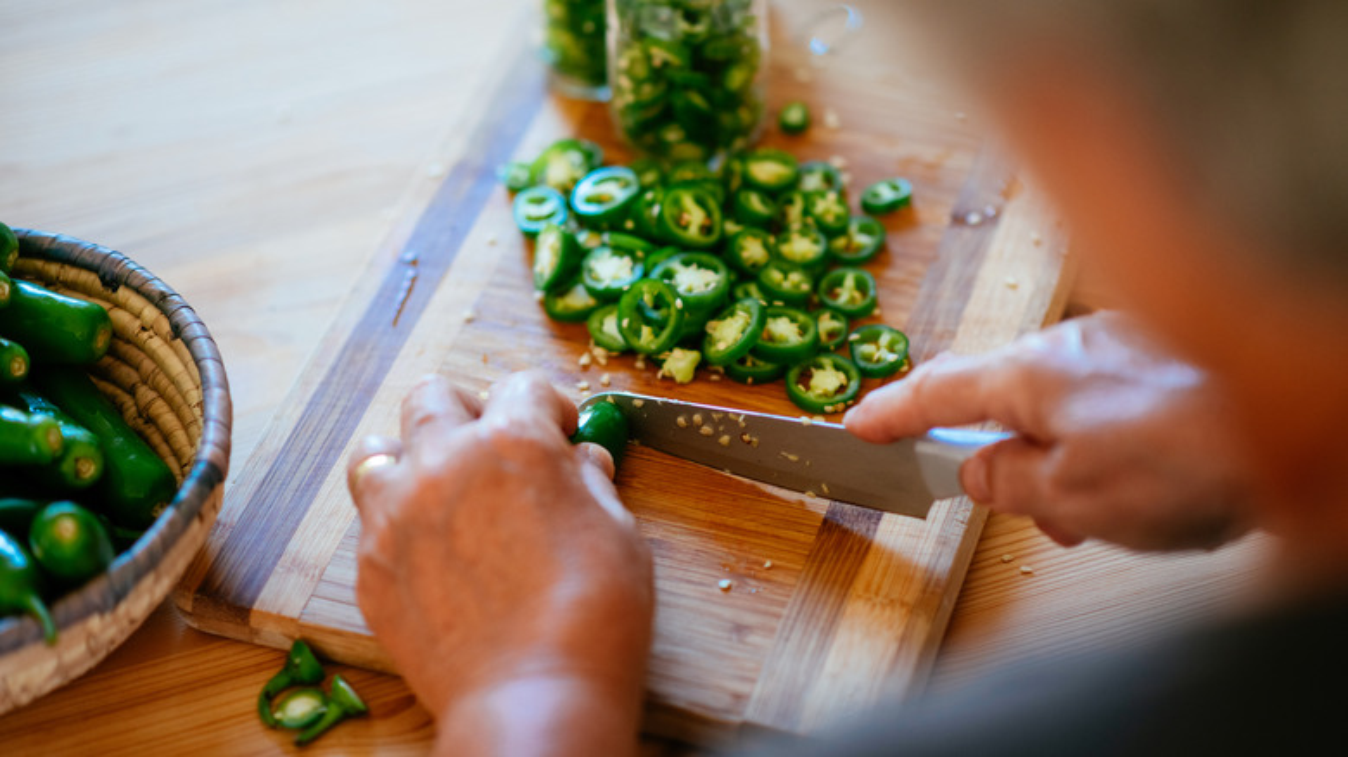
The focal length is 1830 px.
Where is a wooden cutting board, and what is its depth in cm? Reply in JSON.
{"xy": [688, 515], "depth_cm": 76.1}
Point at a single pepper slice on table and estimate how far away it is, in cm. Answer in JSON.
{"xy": [823, 384], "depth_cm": 81.0}
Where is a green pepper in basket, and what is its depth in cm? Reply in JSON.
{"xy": [69, 543], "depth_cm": 65.3}
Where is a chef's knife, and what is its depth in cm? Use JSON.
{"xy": [806, 451], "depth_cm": 75.0}
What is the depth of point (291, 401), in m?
0.811
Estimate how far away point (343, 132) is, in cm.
97.0
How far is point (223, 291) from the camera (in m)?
0.881
